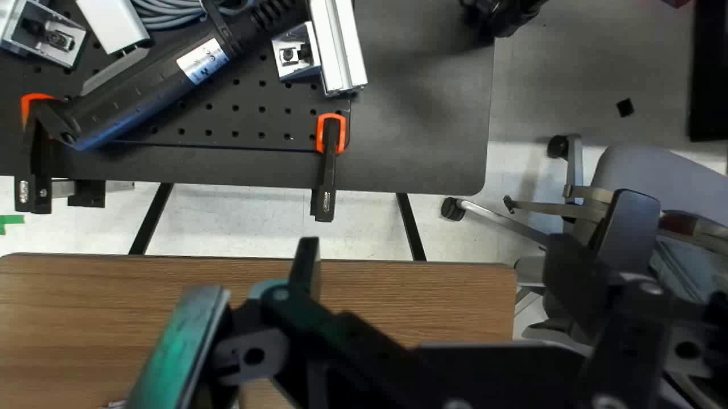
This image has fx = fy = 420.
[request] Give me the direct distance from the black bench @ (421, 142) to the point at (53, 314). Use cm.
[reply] 47.2 cm
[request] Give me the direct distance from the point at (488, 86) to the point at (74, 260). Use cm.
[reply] 53.5 cm
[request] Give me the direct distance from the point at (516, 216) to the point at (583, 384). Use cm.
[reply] 133.8 cm
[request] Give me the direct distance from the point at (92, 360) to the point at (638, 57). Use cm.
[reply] 160.6 cm
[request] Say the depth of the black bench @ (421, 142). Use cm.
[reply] 52.0 cm
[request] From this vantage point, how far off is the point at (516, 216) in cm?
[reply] 133.7 cm
